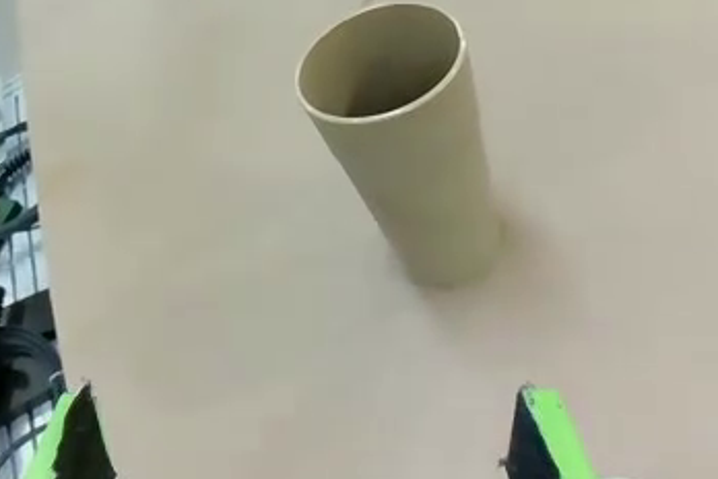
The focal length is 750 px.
Hey, how wide's the cup at 403,143? In cm, please. Digits only.
=> 7.2
